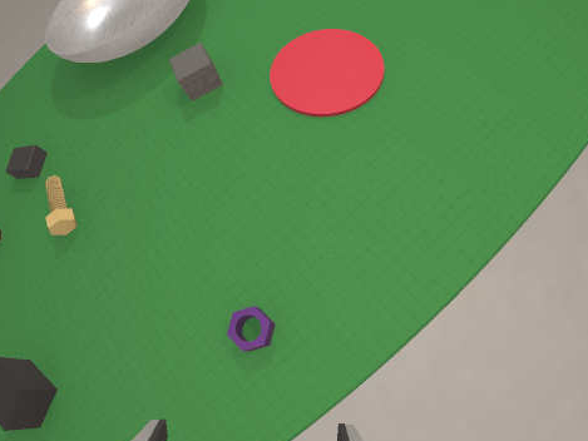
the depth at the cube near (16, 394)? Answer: 23 cm
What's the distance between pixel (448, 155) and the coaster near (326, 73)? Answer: 12 cm
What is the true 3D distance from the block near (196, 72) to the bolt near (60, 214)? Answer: 16 cm
